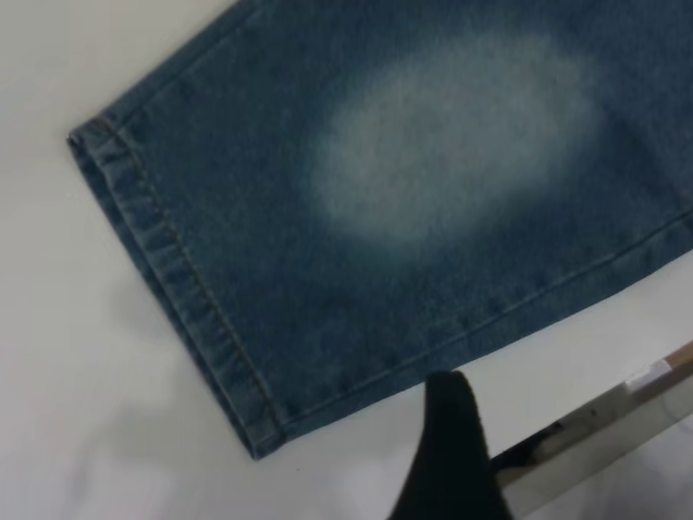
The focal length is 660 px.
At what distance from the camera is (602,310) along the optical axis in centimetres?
32.7

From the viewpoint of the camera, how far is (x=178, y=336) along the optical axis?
286mm

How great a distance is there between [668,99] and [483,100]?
0.323ft

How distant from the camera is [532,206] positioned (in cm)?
31.2

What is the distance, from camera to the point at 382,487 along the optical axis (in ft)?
0.992

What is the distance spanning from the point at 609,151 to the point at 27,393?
28.2cm

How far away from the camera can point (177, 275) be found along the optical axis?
0.281 m

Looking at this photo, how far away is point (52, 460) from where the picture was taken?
28.2cm

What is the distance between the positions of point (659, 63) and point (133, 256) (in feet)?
0.854

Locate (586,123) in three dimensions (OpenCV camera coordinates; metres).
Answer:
(0.113, -0.064, 0.316)

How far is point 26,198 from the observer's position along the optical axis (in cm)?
27.6

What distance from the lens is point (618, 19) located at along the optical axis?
0.318 meters

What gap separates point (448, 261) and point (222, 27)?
0.139 metres

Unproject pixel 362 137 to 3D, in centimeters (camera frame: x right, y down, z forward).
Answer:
(0.7, -5.3, 29.0)

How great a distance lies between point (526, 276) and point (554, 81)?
92 millimetres

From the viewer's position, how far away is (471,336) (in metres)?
0.308

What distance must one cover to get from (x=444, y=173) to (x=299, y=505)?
0.161 metres

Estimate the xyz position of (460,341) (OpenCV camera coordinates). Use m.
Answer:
(0.053, 0.037, 0.307)
